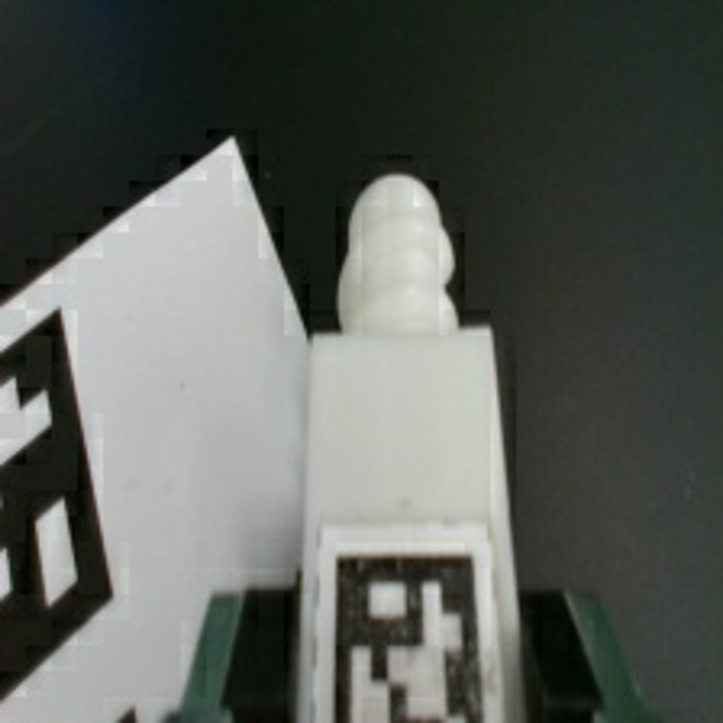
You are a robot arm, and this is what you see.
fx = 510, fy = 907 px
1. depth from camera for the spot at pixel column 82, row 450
115 mm from the camera.
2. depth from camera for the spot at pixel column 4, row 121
151 mm from the camera.
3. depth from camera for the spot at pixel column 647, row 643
98 mm from the camera.
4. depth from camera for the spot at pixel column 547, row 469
110 mm from the camera.
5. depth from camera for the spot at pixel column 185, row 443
114 mm from the camera.
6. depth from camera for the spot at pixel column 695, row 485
108 mm from the camera.
